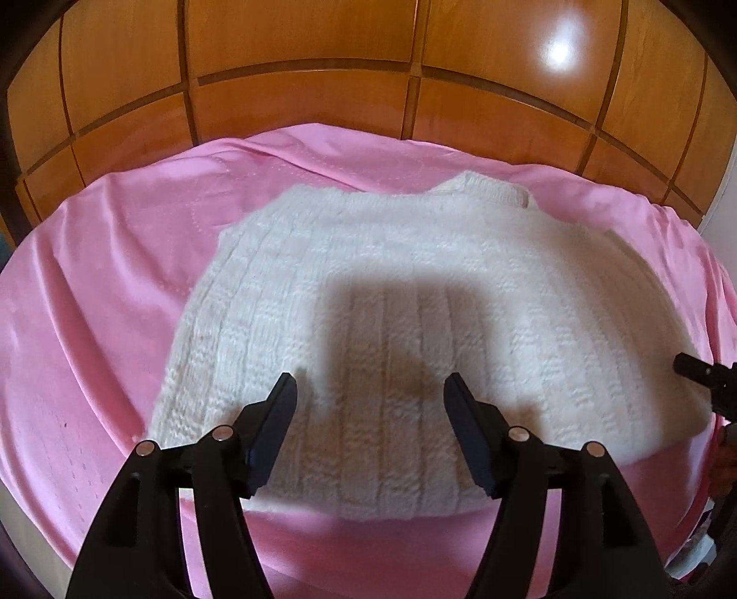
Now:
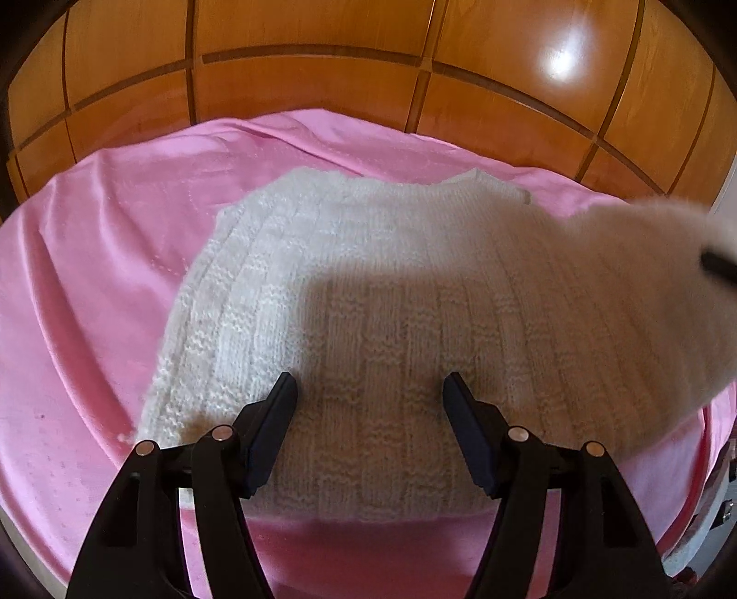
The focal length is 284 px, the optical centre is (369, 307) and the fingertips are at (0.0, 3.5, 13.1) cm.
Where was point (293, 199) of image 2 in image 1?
[289, 218]
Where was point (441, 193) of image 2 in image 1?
[433, 203]
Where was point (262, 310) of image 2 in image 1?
[256, 324]
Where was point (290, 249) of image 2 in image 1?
[285, 267]
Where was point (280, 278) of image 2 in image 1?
[274, 295]
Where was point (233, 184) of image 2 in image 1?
[233, 205]
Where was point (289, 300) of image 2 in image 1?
[281, 314]
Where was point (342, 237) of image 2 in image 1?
[332, 255]
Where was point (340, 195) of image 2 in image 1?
[334, 211]
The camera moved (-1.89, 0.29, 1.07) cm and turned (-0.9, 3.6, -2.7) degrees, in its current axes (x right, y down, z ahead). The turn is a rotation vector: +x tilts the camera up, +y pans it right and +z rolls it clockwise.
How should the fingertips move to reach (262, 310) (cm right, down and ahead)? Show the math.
Same point in image 1: (256, 324)
Lens distortion: small
Without the rotation = (256, 324) rotated by (0.9, -3.6, 2.7) degrees = (234, 314)
Shift in x = 234 - 262 = -28 px
Pixels from centre = 234 - 369 = -135 px
Depth = (focal length · move right - pixels from centre · move ahead) / shift = (284 · (-1.89) - (-135) · 1.07) / (-28) = (-536.76 - (-144.45)) / (-28) = -392.31 / (-28) = 14.0 cm
Right of the camera ≈ -5.6 cm
Down from the camera ≈ 0.2 cm
From the fingertips = (right, down, depth) - fingertips = (-5.6, 0.2, 14.0) - (0.0, 3.5, 13.1) = (-5.6, -3.3, 0.9) cm
Between the fingers? no
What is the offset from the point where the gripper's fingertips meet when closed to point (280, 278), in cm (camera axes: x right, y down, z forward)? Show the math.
Same point in image 1: (274, 295)
Lens distortion: small
Without the rotation = (274, 295) rotated by (0.9, -3.6, 2.7) degrees = (254, 285)
Shift in x = 254 - 280 = -26 px
Pixels from centre = 254 - 369 = -115 px
Depth = (focal length · move right - pixels from centre · move ahead) / shift = (284 · (-1.89) - (-115) · 1.07) / (-26) = (-536.76 - (-123.05)) / (-26) = -413.71 / (-26) = 15.9 cm
Right of the camera ≈ -5.2 cm
Down from the camera ≈ -1.6 cm
From the fingertips = (right, down, depth) - fingertips = (-5.2, -1.6, 15.9) - (0.0, 3.5, 13.1) = (-5.2, -5.1, 2.8) cm
Between the fingers? no
